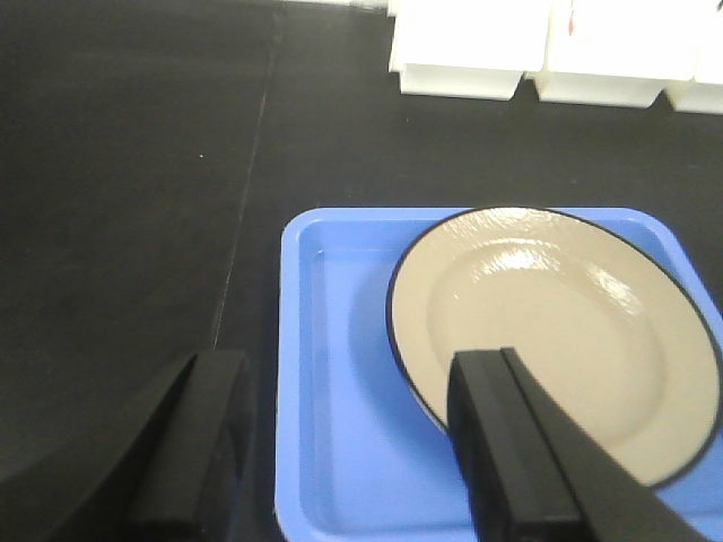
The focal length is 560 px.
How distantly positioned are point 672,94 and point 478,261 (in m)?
0.40

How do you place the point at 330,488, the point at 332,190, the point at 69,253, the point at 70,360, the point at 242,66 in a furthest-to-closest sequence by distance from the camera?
the point at 242,66 > the point at 332,190 > the point at 69,253 > the point at 70,360 > the point at 330,488

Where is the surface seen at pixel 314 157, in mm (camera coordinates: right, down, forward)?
(-34, -92, 557)

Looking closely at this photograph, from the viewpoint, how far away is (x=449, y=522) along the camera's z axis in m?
0.34

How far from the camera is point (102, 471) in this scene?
0.07 metres

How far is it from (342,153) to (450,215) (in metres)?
0.16

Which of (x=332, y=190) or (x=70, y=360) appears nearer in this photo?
(x=70, y=360)

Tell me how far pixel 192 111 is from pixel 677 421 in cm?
51.0

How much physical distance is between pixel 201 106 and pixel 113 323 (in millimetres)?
276

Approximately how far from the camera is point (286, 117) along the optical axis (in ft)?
1.96

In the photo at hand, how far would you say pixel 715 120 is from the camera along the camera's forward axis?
25.45 inches

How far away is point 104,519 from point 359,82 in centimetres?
62.5

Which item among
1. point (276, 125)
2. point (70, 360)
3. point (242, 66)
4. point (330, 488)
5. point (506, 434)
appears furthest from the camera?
point (242, 66)

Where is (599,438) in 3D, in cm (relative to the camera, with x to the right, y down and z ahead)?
(16.0, 12.1, 36.0)

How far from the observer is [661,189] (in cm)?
56.1

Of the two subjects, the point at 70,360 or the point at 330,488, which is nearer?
the point at 330,488

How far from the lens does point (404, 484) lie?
35.5 centimetres

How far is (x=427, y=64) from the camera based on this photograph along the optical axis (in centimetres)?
60.9

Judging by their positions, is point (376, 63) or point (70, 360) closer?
point (70, 360)

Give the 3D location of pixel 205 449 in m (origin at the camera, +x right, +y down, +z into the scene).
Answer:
(-0.021, 0.030, 0.084)

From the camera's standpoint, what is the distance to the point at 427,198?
0.53 metres

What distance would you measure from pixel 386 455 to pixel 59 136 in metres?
0.44

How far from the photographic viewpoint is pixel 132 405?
0.09m
